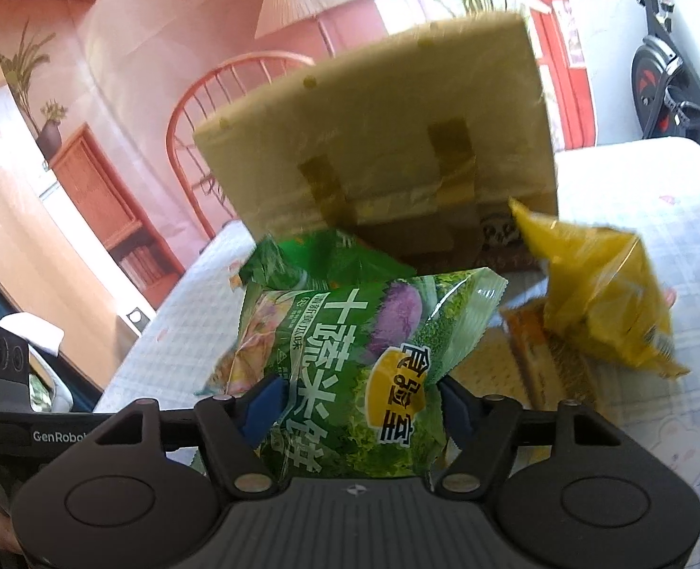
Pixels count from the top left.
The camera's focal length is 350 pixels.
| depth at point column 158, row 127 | 60.7 cm |
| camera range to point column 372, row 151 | 25.5 cm |
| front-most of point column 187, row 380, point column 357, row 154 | point column 357, row 154 |
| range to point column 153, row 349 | 46.8 cm |
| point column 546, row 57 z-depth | 49.4 cm |
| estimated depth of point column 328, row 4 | 47.5 cm |
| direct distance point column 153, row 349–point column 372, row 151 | 42.6 cm |
